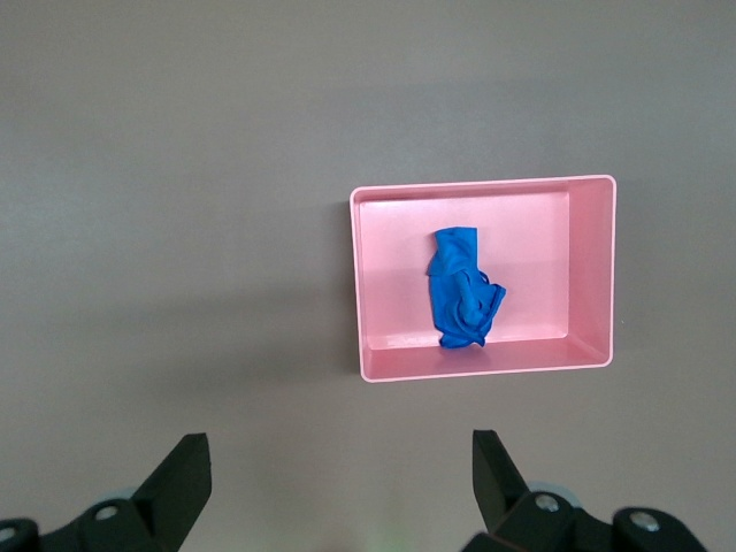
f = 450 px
(1) What's the distance from my viewpoint to the spot at pixel <431, 153> (centimetres)? Reply in plain English.
Solution: The distance between the lens and the spot at pixel <431, 153> is 60.5cm.
(2) Taking 29cm as the threshold, is the spot at pixel <454, 476> beyond it from the camera?
Solution: Yep.
(3) Which one's further back, the spot at pixel <501, 511> or the spot at pixel <119, 186>? Reply in plain English.
Solution: In terms of distance to the camera, between the spot at pixel <501, 511> and the spot at pixel <119, 186> the larger belongs to the spot at pixel <119, 186>.
(4) Give the 3D distance separating the spot at pixel <431, 153> and the spot at pixel <543, 20>. Answer in centimetres. Reply in plain English.
Solution: A straight line from the spot at pixel <431, 153> to the spot at pixel <543, 20> would be 22.5cm long.
(5) What is the distance between the camera and the spot at pixel <258, 92> (centimetres)? Reply in plain English.
Solution: Looking through the camera, the spot at pixel <258, 92> is about 58.8cm away.
(6) Can you measure the spot at pixel <308, 439> to the spot at pixel <119, 186> (centimetres)? Reply in plain English.
Solution: The spot at pixel <308, 439> and the spot at pixel <119, 186> are 44.8cm apart.
